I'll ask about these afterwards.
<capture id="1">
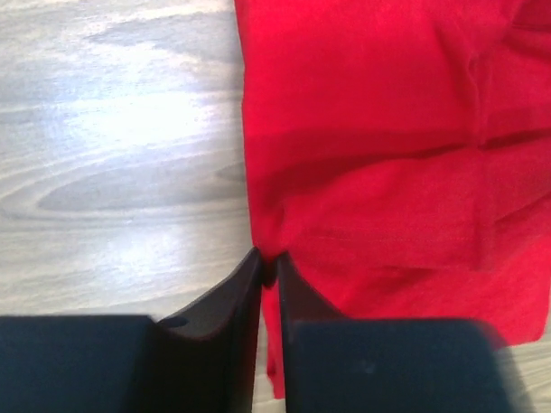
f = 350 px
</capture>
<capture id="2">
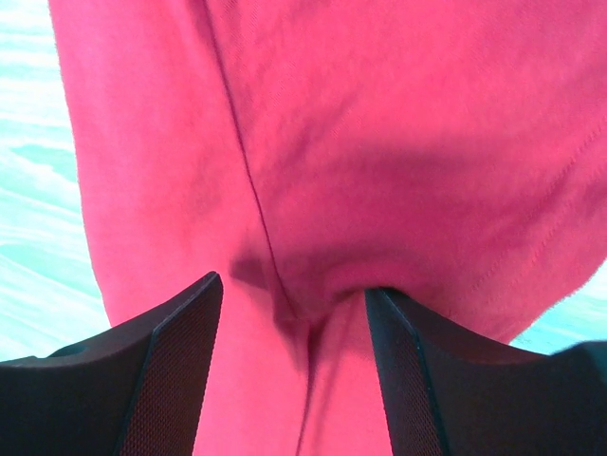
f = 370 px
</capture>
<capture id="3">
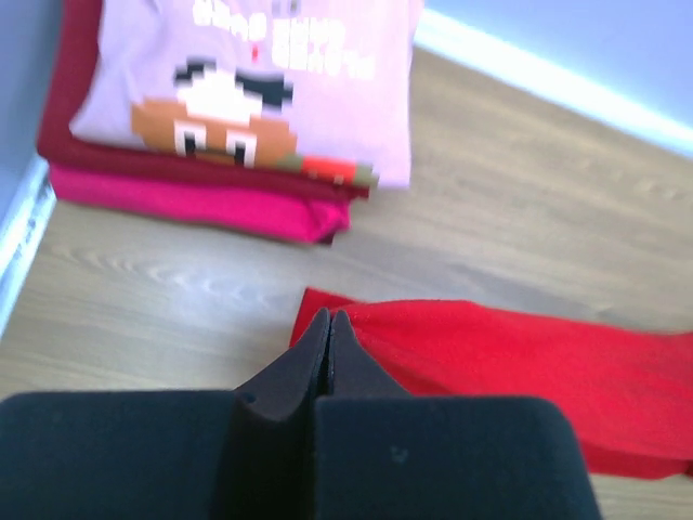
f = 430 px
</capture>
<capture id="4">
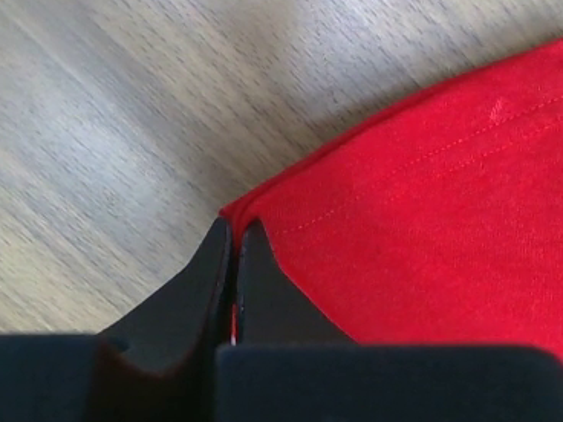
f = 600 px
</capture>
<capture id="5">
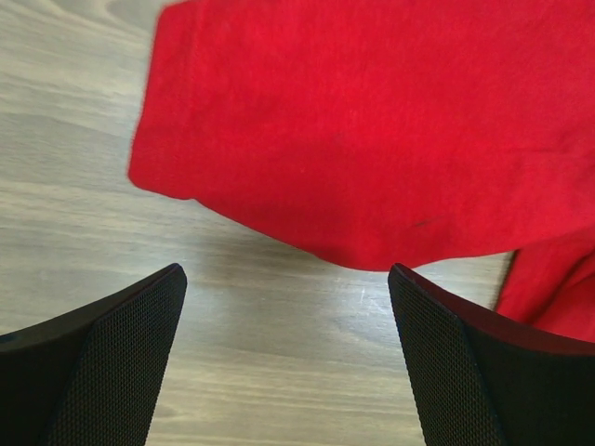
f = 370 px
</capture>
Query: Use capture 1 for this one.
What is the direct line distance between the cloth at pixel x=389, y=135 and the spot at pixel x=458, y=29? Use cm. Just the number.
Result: 6.0
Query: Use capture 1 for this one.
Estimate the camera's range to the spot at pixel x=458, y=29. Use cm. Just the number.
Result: 17.2
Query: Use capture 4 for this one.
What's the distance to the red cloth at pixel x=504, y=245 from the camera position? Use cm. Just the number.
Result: 17.7
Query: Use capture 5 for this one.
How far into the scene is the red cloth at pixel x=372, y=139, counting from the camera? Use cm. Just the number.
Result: 18.6
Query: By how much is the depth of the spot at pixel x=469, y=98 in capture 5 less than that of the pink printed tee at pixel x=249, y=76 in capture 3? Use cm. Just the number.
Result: 10.8
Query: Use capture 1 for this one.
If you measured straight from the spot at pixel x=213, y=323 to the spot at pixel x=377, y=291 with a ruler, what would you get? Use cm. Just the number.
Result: 15.6
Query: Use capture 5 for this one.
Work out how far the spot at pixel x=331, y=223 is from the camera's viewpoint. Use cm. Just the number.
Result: 19.5
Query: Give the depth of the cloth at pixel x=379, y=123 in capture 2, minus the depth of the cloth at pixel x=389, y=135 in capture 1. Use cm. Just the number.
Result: -6.9
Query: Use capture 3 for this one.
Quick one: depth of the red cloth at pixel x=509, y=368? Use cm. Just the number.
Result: 41.8
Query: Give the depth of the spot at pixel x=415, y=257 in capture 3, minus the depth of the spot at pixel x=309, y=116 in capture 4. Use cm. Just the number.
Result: 25.5
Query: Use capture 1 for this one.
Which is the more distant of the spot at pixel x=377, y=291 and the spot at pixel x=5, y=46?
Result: spot at pixel x=377, y=291
